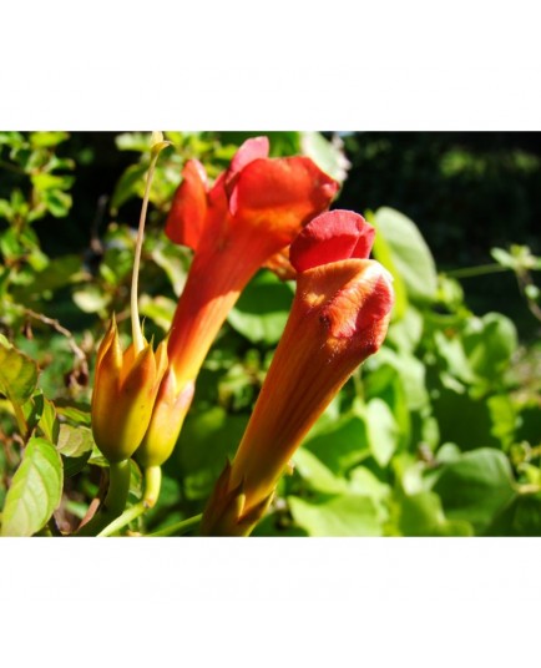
**How wide is the red flower petal seen at x=281, y=196 where the fingers would close on it?**
1.9 cm

**What size is the orange trumpet-shaped flower seen at x=307, y=360 along its longest edge?
Options: 3.7 cm | 2.0 cm | 7.0 cm | 1.1 cm**
7.0 cm

**Guess the length of the long flower tube seen at x=227, y=259.
Options: 8.2 cm | 3.8 cm**
8.2 cm

**Please report the distance between the lens and the long flower tube seen at x=227, y=259.
Options: 5.6 cm | 9.7 cm | 29.5 cm | 16.9 cm**
29.5 cm

**For the log: distance between the orange trumpet-shaped flower seen at x=307, y=360 and the red flower petal seen at x=281, y=196?
Options: 9.6 cm | 4.9 cm | 2.6 cm**
4.9 cm

**Range to the orange trumpet-shaped flower seen at x=307, y=360?
Options: 12.4 cm | 25.3 cm**
25.3 cm

